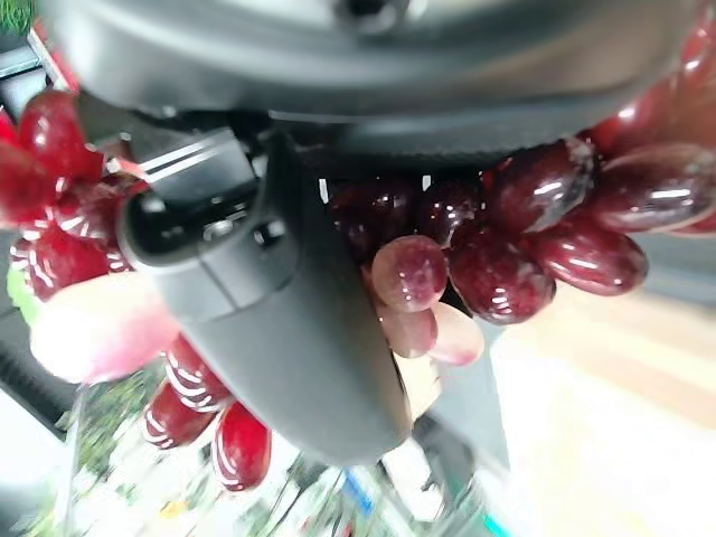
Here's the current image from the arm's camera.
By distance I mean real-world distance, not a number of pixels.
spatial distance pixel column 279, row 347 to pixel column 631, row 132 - 4 inches
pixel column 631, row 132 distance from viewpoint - 3 inches
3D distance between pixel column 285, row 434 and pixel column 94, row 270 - 3 inches
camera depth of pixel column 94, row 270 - 4 inches
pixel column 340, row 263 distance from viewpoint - 3 inches
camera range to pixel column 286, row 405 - 3 inches
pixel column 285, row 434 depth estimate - 3 inches
